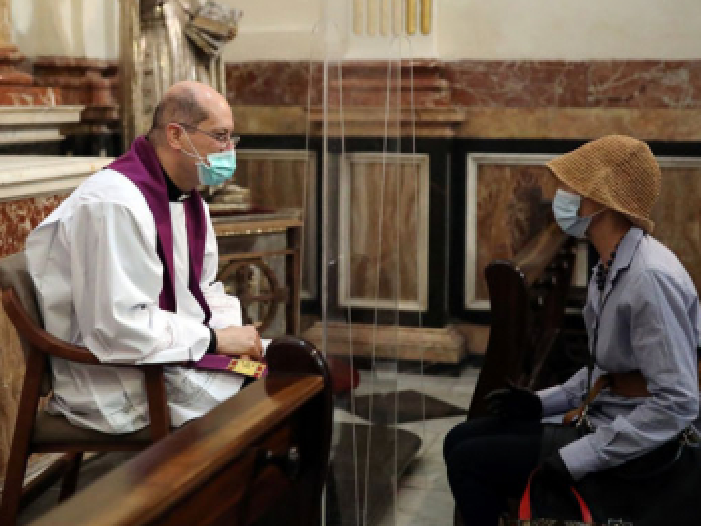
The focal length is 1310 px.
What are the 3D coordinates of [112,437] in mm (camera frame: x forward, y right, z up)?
(3307, -605, -443)

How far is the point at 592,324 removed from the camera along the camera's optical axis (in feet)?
10.4

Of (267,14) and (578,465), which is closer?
(578,465)

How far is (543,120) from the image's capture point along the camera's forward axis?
6.48 metres

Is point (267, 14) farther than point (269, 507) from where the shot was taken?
Yes

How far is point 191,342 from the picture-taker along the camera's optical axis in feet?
11.0

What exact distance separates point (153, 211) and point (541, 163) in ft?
11.1

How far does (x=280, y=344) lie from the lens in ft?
8.08

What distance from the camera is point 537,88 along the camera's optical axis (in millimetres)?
6476

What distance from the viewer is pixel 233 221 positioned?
5.71m

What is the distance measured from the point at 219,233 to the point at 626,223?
9.23 feet

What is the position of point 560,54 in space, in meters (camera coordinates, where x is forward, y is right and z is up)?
(6.44, 1.04, 1.03)

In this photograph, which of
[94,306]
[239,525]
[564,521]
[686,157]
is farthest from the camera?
[686,157]

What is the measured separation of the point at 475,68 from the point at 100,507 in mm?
5178

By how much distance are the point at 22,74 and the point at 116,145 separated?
1120 millimetres

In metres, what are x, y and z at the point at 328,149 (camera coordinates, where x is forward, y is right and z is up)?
(3.17, -0.05, 0.28)

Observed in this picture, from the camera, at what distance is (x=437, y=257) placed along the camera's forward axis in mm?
6571

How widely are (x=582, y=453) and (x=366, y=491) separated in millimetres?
904

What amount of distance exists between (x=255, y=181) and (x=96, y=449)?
369cm

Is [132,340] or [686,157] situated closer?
[132,340]

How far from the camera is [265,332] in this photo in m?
6.13

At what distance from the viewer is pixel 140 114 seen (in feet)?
18.6

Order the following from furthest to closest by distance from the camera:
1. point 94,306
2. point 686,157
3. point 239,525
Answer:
point 686,157 → point 94,306 → point 239,525
